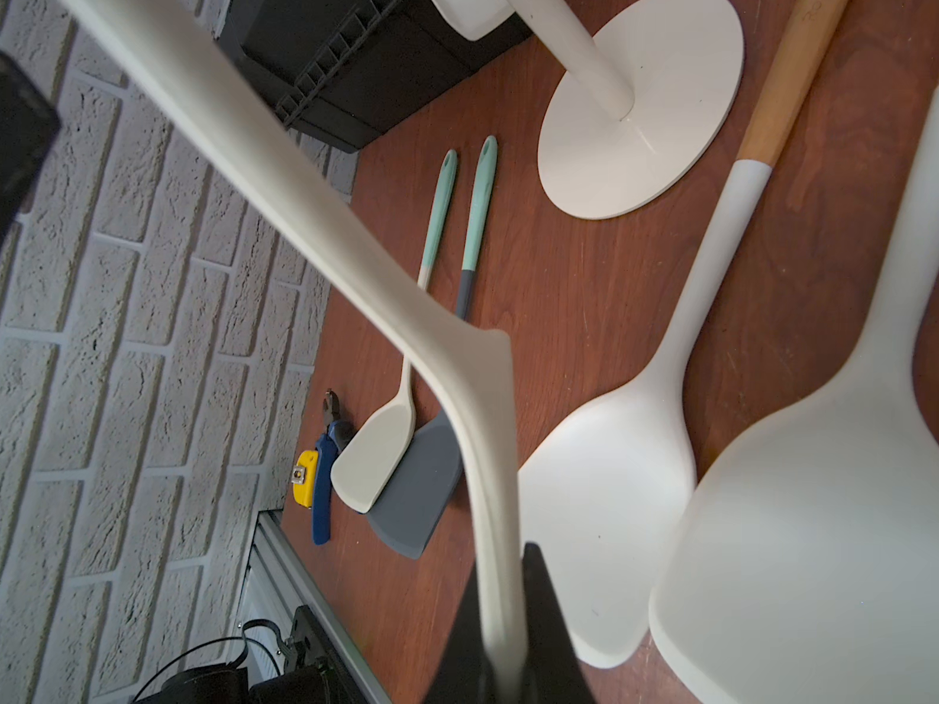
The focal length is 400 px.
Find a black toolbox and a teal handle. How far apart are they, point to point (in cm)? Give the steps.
Black toolbox: at (345, 59), depth ≈ 38.6 cm
Teal handle: at (487, 162), depth ≈ 33.4 cm
Gap in the image plane ≈ 18.2 cm
Depth gap = 38.6 − 33.4 = 5.2 cm
Distance = √(gap in the image plane² + depth gap²) = √(18.2² + 5.2²) = 18.9 cm
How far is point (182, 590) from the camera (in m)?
0.541
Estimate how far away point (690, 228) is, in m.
0.213
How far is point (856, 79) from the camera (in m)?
0.174
